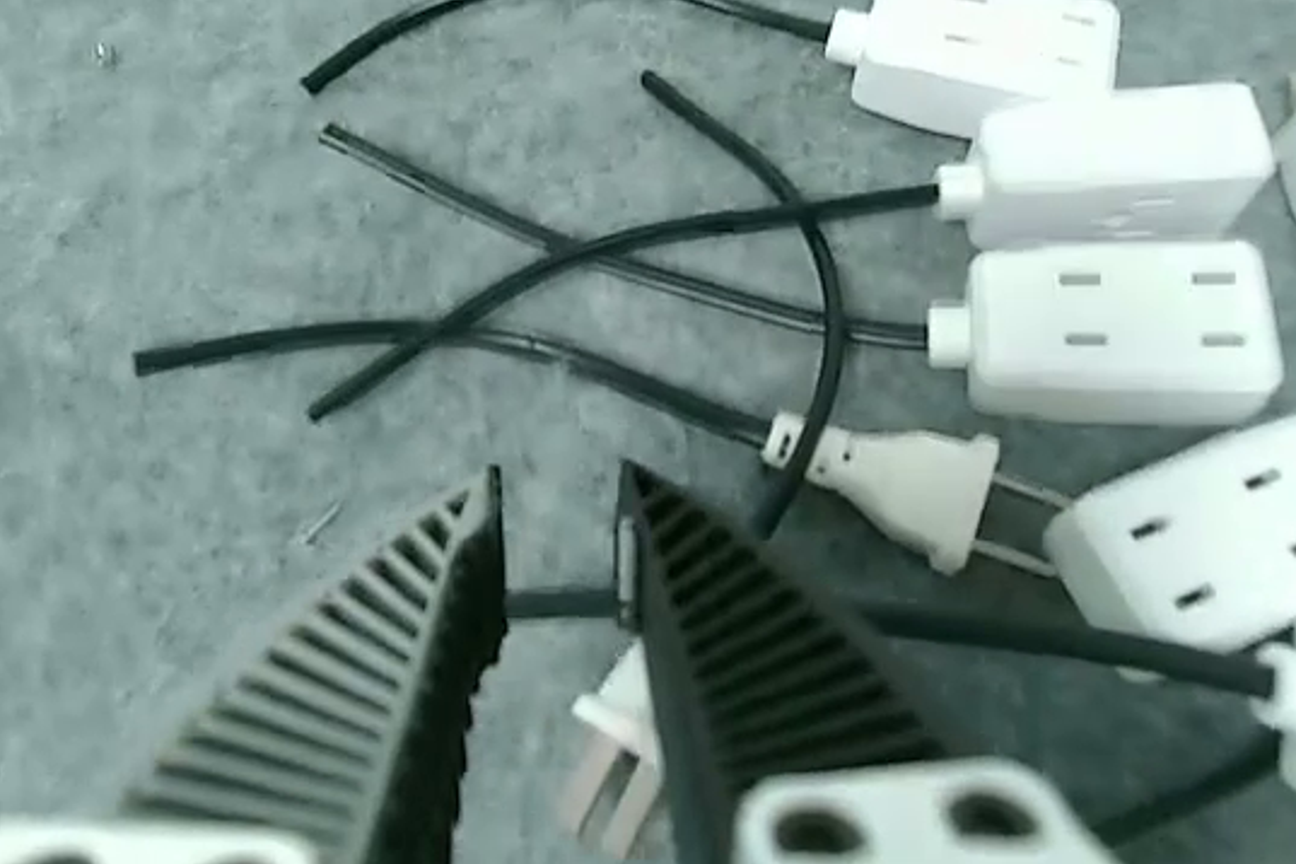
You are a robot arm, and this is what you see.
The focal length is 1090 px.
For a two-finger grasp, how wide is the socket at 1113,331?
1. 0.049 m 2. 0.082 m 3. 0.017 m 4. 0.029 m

4.

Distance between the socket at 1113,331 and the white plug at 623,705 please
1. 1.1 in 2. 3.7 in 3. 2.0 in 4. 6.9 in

2.

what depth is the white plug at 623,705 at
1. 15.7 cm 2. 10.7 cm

1.

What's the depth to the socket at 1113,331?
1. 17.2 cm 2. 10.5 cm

1.

